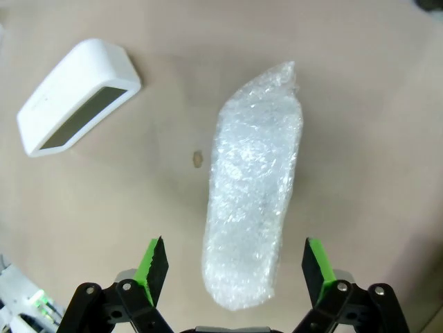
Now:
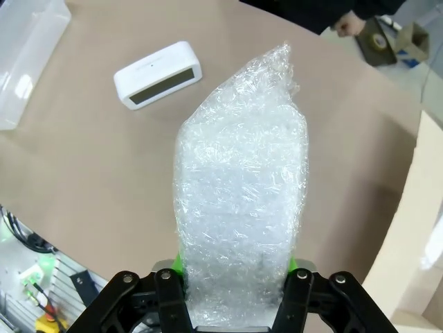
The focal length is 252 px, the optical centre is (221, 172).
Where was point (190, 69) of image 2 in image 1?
[106, 87]
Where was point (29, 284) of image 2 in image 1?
[42, 304]
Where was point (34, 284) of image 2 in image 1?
[46, 304]
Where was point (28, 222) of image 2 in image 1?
[16, 264]
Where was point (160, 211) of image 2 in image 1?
hidden
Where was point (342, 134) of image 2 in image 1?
[405, 168]
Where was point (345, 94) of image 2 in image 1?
[414, 90]
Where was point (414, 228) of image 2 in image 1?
out of view
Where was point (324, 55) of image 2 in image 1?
[374, 12]
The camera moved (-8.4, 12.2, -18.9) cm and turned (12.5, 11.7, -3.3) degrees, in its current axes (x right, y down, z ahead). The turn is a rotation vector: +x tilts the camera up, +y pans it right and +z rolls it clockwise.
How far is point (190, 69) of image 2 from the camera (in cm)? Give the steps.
Same point in image 1: (106, 87)
Lens distortion: too large to triangulate
Depth by eye ~ 36.4 cm
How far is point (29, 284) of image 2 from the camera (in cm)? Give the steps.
Same point in image 1: (42, 304)
Lens distortion: too large to triangulate
Depth by eye ~ 48.8 cm
